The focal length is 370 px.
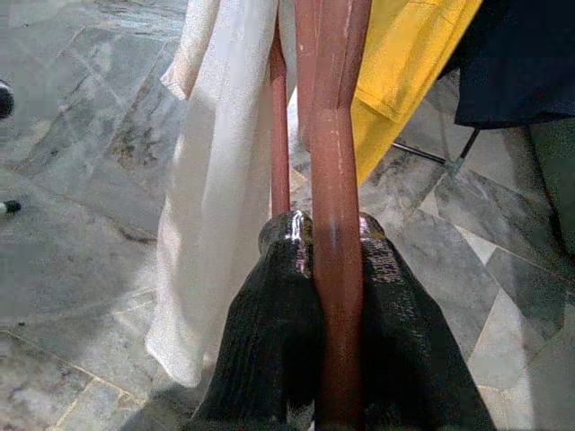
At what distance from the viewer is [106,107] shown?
1086mm

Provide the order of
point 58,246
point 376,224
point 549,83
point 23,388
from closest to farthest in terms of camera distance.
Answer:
point 376,224
point 549,83
point 23,388
point 58,246

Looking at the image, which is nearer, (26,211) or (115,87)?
(26,211)

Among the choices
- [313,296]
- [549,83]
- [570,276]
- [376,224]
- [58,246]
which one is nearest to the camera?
[313,296]

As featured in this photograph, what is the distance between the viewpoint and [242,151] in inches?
6.94

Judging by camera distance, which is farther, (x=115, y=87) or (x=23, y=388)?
(x=115, y=87)

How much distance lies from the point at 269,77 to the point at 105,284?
0.76 m

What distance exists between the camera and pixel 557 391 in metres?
0.84

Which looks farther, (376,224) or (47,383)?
(47,383)

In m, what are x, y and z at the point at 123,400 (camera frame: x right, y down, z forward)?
(-0.300, 0.345, 0.654)

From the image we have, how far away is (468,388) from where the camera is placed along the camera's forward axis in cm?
5.3

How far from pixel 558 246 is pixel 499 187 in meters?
0.25

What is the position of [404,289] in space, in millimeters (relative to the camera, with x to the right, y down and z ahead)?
(21, 14, 64)

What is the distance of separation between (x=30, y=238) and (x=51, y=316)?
0.666 feet

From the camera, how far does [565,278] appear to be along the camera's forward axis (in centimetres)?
102.6

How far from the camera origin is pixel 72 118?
103.2 cm

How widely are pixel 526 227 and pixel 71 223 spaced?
4.209 feet

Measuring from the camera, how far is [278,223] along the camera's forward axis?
0.262ft

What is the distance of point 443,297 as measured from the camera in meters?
0.91

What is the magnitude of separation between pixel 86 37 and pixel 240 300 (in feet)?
5.05

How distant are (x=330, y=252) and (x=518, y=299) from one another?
1.10 meters

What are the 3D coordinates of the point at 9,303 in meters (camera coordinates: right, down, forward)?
(-0.555, 0.182, 0.714)

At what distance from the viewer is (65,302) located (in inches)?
29.00
